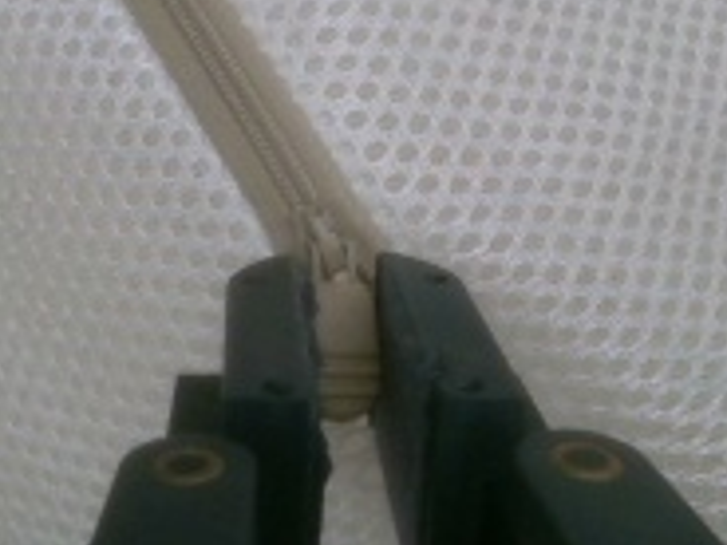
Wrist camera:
Depth of point (377, 155) from the viewer (millimetres)? Just the number. 114
distance camera point (594, 199)
I need it in millimetres. Just the number. 121
Does point (302, 108) lie farther from the camera than point (310, 412)? yes
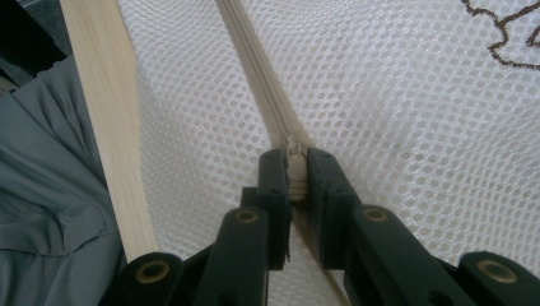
Depth of point (334, 68) from the viewer (millimetres)? Just the number. 140
distance camera point (287, 121)
I need it in millimetres. Just the number. 112
Does point (277, 14) lie farther from the camera than point (452, 117)? yes
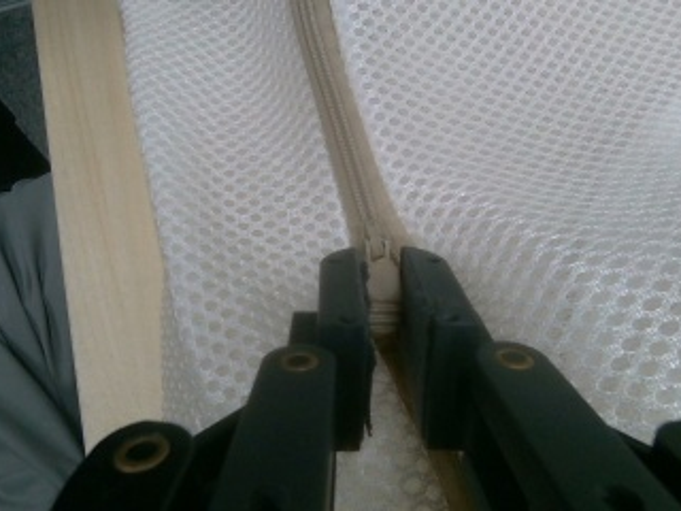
Depth of point (56, 365) from the viewer (millimetres)? Just the number. 207
distance camera point (350, 275)
I need it in millimetres. Just the number. 87
Does point (603, 96) lie farther from the camera than point (386, 231)? yes
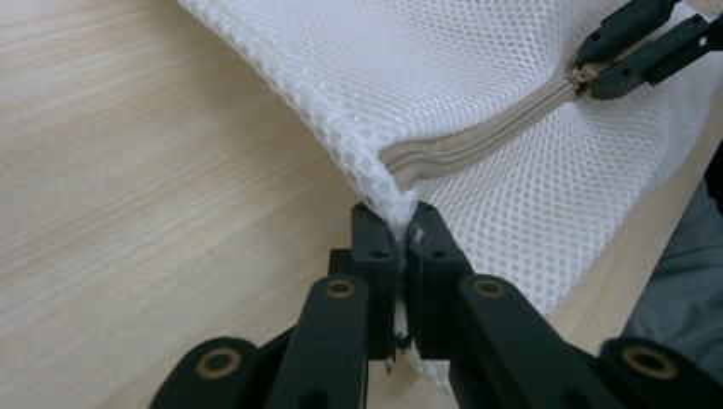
Depth of point (592, 130) from the viewer (millimetres)? Just the number. 172
distance camera point (113, 72)
I need it in millimetres. Just the number. 130
Does point (26, 21) lie farther from the camera than point (393, 232)? yes
